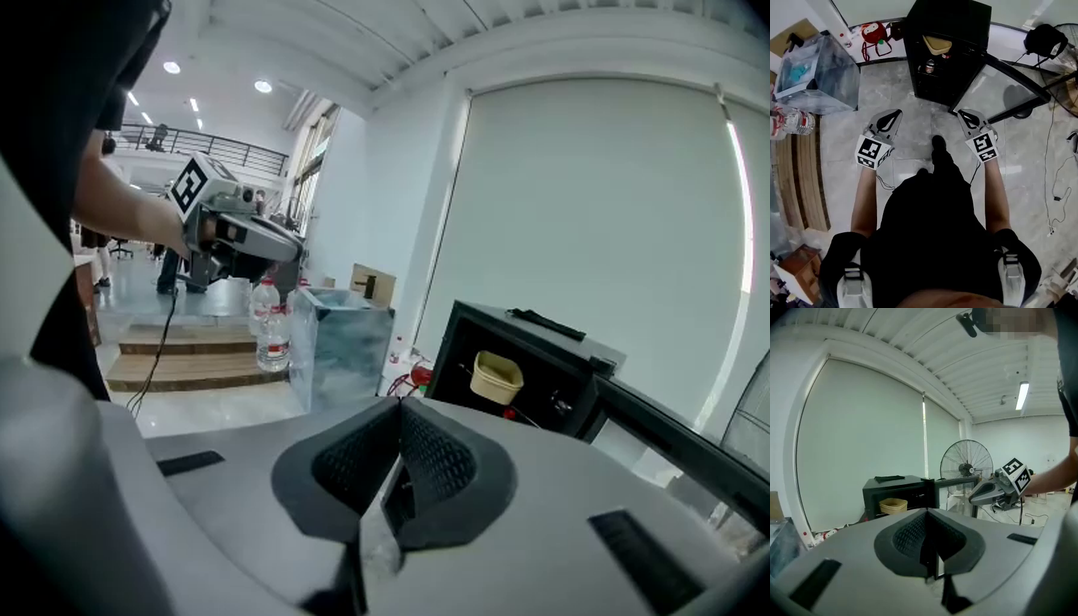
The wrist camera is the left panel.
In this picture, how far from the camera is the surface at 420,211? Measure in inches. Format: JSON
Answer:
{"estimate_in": 48.3}
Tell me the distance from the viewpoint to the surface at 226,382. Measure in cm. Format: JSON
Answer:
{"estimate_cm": 129.0}
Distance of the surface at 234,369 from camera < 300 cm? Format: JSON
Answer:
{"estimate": true}
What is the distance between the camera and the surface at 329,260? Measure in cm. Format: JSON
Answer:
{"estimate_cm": 225.5}
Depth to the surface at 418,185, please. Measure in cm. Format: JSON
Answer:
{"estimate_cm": 124.0}
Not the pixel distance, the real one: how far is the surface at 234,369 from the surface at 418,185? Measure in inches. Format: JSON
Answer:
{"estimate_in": 77.7}
